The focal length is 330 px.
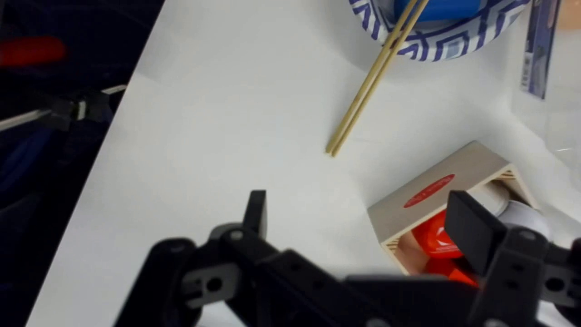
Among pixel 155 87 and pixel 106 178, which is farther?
pixel 106 178

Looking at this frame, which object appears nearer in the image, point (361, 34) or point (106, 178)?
point (361, 34)

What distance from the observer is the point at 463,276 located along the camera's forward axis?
1.125 ft

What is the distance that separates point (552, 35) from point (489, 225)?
0.229 m

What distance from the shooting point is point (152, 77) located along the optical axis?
30.8 cm

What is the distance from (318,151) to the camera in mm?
336

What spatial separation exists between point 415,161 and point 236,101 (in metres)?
0.190

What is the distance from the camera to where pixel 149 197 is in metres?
0.354

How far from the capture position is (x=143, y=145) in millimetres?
332

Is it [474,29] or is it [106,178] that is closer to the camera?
[474,29]

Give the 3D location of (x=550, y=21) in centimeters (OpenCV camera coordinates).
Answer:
(20.8, -11.5, 26.9)

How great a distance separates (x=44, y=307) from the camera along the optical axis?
40.9cm

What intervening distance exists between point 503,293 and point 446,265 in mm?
296

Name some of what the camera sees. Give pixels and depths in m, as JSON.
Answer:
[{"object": "blue-and-white bowl", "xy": [446, 45], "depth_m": 0.271}, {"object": "tabletop", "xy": [204, 136], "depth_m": 0.330}, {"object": "chopsticks", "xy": [372, 74], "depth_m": 0.297}]

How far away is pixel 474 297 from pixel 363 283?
2.8 cm

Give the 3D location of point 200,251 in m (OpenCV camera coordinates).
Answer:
(-0.031, 0.030, 0.112)

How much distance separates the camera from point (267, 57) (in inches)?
11.89

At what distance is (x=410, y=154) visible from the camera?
0.339 meters
